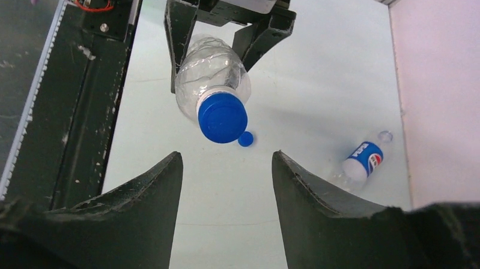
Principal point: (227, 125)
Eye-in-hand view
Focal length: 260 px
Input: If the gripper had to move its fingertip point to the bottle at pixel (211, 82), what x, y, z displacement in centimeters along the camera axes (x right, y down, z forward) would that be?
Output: (-1.1, -4.9, 3.8)
